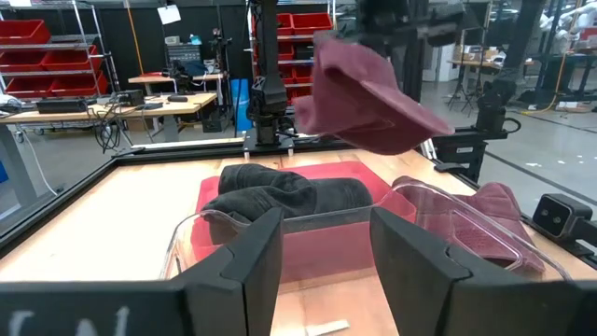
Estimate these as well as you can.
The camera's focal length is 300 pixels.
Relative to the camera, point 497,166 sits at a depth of 9.4 ft.
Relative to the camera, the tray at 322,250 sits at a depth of 1.1 ft.
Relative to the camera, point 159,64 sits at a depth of 12.8 ft.
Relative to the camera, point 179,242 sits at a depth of 1.4 ft.
